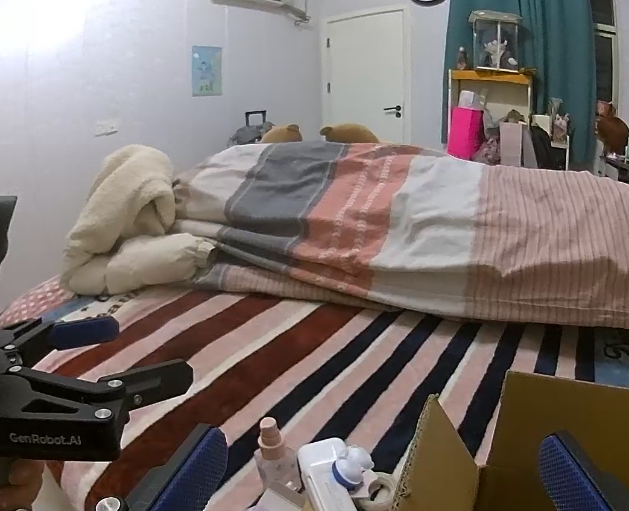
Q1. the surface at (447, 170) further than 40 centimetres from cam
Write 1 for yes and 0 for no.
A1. 1

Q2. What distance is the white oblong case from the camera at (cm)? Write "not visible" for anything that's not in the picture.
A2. 27.8 centimetres

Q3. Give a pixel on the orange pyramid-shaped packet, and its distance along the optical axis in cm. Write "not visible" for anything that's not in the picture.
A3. not visible

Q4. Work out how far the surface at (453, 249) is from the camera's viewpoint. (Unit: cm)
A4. 56.3 centimetres

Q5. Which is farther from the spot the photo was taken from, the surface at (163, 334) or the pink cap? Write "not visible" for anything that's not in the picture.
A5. the surface at (163, 334)

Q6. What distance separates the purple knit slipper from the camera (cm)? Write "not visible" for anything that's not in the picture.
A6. not visible

